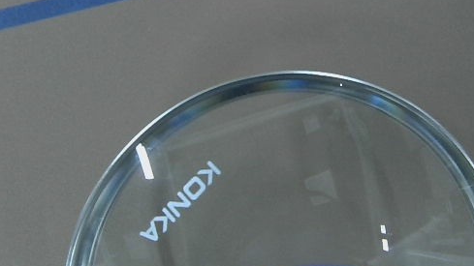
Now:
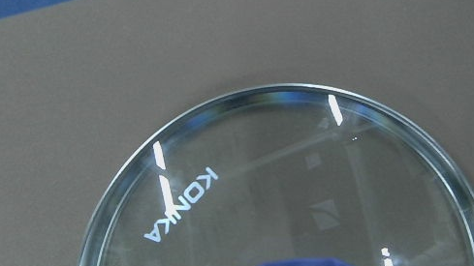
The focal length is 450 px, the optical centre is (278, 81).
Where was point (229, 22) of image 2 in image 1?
[240, 27]
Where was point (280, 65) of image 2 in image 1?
[285, 65]
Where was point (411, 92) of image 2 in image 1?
[401, 90]
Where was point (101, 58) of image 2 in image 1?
[126, 57]
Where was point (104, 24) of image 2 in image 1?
[130, 27]
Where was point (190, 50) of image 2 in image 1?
[206, 51]
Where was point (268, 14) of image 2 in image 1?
[275, 20]
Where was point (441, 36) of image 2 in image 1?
[428, 41]
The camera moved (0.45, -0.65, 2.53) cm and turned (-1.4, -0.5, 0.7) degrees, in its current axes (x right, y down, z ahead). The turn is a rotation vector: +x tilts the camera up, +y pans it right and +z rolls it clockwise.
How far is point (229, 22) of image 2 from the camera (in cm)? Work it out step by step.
Same point in image 1: (240, 27)
Lens distortion: small
With the camera's turn undone = (240, 27) rotated by (1.4, 0.5, -0.7) degrees = (243, 16)
Disparity in x = 243 − 229 = 14 px
Pixels from centre = 243 − 278 = -35 px
Depth = (focal length × move right − pixels from centre × move ahead) / disparity = (450 × 0.45 − (-35) × 2.53) / 14 = (202.5 − (-88.55)) / 14 = 291.05 / 14 = 20.8 cm
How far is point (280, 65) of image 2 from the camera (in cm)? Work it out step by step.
Same point in image 1: (285, 65)
Lens distortion: small
With the camera's turn undone = (285, 65) rotated by (1.4, 0.5, -0.7) degrees = (289, 54)
Disparity in y = 54 − 65 = -11 px
Pixels from centre = 54 − 81 = -27 px
Depth = (focal length × move down − pixels from centre × move ahead) / disparity = (450 × (-0.65) − (-27) × 2.53) / (-11) = (-292.5 − (-68.31)) / (-11) = -224.19 / (-11) = 20.4 cm
